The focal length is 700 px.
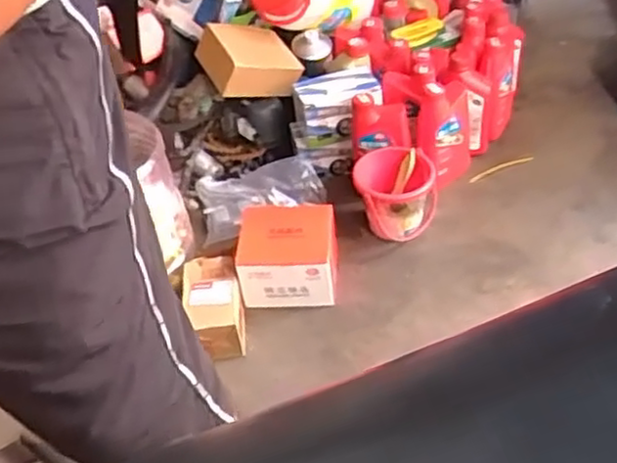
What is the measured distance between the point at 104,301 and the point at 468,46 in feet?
3.739

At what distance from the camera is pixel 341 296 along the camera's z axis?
129.7 centimetres

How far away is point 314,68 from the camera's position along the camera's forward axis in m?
1.524

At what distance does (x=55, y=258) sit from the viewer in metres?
0.469

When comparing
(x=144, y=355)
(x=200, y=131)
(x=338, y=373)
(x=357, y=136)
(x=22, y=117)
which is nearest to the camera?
(x=22, y=117)

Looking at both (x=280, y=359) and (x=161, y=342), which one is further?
(x=280, y=359)

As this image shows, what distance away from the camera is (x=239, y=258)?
1.224 metres

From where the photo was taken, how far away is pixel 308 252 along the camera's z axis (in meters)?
1.201

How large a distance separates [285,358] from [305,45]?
0.699 metres

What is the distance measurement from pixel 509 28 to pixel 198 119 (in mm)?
700

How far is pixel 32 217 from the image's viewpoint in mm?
445

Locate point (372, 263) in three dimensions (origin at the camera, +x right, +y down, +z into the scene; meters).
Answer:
(0.127, 0.064, 1.386)

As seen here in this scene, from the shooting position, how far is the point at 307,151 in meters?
1.418

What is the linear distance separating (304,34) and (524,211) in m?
0.618

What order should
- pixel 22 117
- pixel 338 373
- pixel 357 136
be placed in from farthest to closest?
pixel 357 136
pixel 338 373
pixel 22 117

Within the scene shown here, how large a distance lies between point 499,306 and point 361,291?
269mm

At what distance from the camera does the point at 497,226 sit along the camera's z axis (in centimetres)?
133.7

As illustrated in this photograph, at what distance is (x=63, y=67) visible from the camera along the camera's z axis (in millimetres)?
440

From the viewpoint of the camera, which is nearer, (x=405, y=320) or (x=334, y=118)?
(x=405, y=320)

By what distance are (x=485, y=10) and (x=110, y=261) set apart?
1231 mm

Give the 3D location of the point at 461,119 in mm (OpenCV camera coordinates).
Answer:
(310, -227, 1401)

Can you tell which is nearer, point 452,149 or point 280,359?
point 280,359

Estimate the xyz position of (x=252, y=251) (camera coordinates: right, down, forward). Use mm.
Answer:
(-97, 34, 1226)
